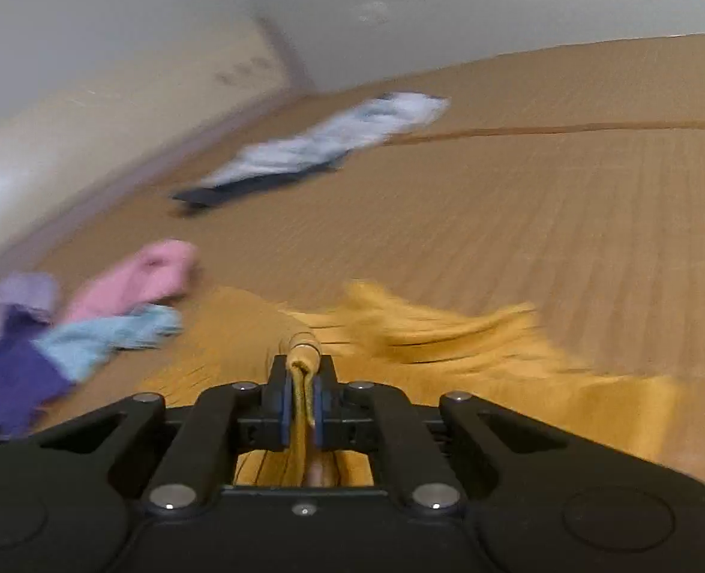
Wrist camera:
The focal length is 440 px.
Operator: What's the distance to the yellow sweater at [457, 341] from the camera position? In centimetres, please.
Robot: Around 28.0 cm.
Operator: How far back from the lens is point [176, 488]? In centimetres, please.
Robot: Around 5.7 cm.
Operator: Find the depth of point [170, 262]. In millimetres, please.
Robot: Around 558 mm.
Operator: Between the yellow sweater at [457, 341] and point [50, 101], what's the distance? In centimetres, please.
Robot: Around 160.5 cm.
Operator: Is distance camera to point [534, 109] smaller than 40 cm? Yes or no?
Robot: No.
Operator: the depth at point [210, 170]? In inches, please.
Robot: Around 49.7 in.
